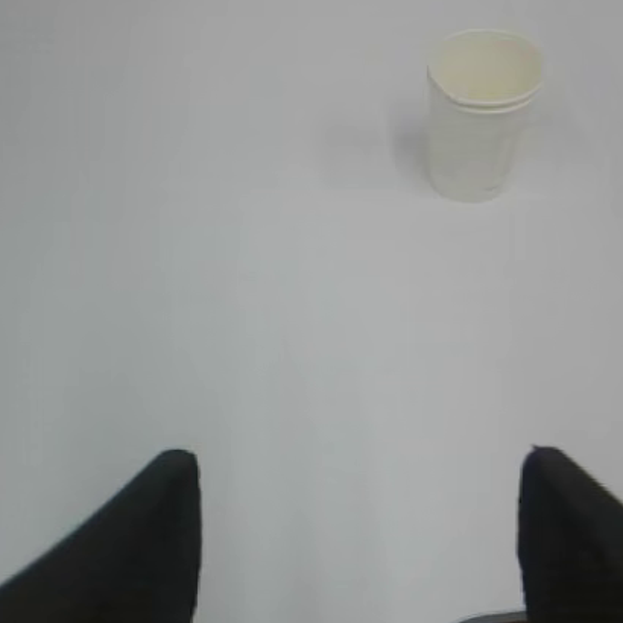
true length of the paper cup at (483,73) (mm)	103
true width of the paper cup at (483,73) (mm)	57
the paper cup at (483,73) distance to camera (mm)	477
